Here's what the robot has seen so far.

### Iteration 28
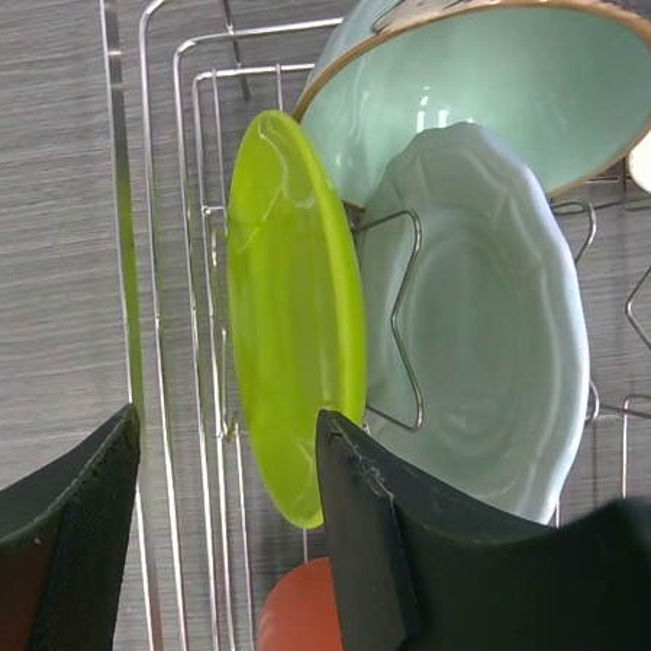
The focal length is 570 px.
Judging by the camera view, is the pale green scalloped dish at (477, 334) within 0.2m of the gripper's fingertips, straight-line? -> yes

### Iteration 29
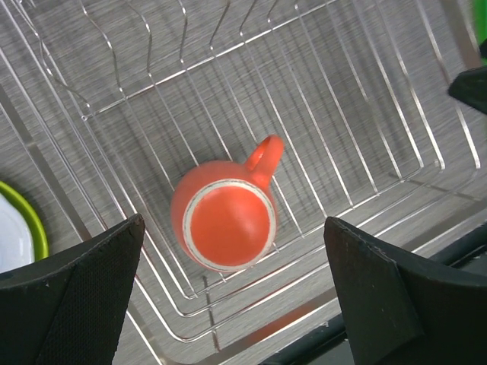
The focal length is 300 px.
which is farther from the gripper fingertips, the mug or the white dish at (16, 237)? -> the white dish
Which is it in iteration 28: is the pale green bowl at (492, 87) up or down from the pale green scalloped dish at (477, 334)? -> up
